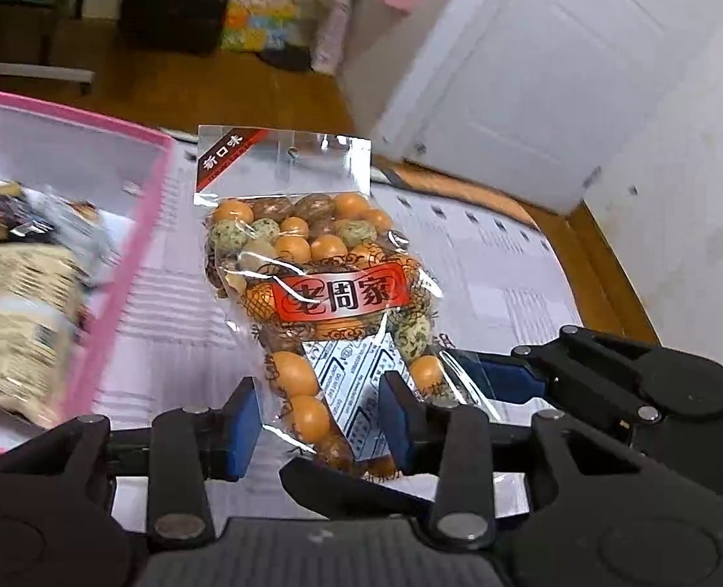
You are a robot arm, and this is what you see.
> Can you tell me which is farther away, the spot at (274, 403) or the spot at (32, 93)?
Out of the spot at (274, 403) and the spot at (32, 93), the one further from the camera is the spot at (32, 93).
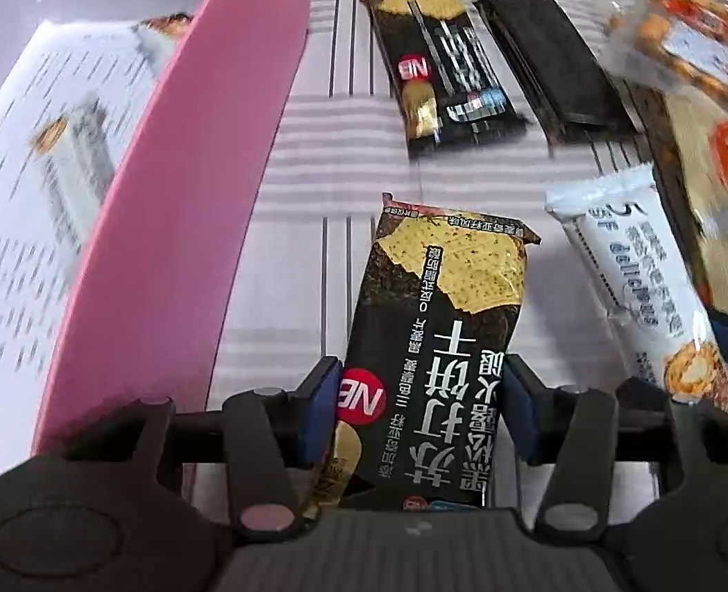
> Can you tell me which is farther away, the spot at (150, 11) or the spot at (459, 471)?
Out of the spot at (150, 11) and the spot at (459, 471), the one further from the camera is the spot at (150, 11).
